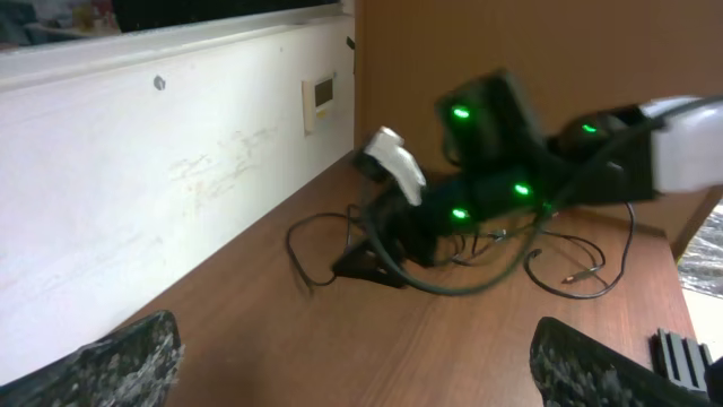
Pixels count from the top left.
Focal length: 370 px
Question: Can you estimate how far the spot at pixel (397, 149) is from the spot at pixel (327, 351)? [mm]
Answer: 345 millimetres

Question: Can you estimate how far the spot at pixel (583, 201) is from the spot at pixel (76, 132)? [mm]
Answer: 558 millimetres

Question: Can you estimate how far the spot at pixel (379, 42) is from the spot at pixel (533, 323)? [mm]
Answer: 752 millimetres

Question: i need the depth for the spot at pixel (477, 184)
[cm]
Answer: 32.3 centimetres

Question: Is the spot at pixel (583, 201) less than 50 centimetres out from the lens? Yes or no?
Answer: yes

